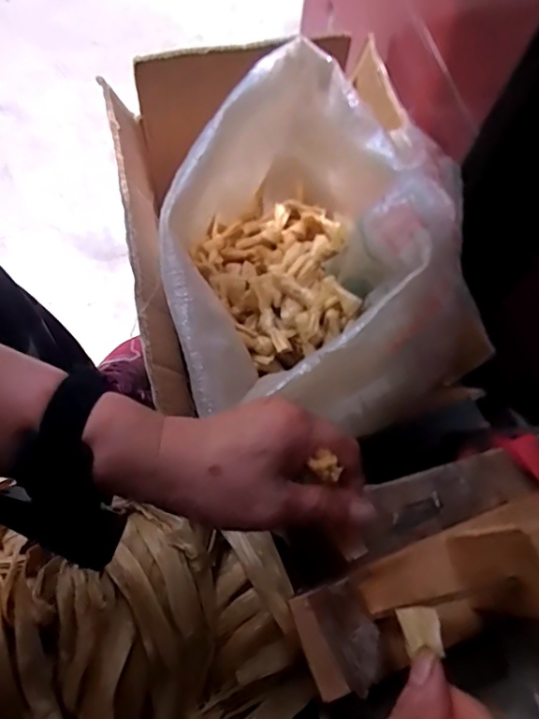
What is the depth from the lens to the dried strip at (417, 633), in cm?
26.5
